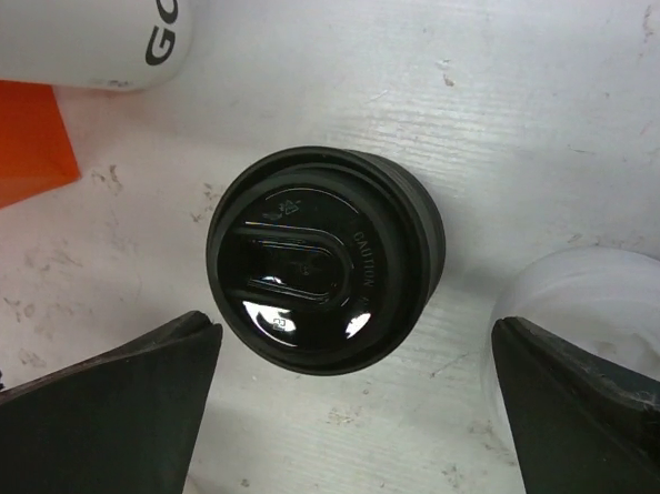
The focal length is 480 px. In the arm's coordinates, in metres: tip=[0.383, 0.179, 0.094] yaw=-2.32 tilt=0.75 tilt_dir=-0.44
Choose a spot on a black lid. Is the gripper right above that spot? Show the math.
Black lid: at (316, 243)
Going straight down, the gripper lands at: (370, 307)
Offset right in the image ≈ -0.019 m
Offset up in the image ≈ 0.022 m
Image right, in the arm's axes = (cos(yaw), sin(yaw)) = (cos(-2.32), sin(-2.32)) = (-0.681, -0.732)
Image up, in the arm's axes = (-sin(yaw), cos(yaw)) = (0.732, -0.681)
Move = offset right * image right + offset up * image up = -0.019 * (-0.681, -0.732) + 0.022 * (0.732, -0.681) = (0.029, -0.001) m
Target = tip + move = (0.383, 0.179) + (0.029, -0.001) = (0.412, 0.178) m
Length of the move = sqrt(0.029^2 + (-0.001)^2) = 0.029 m
Lined up (within 0.02 m)? 0.029 >= 0.02, so no
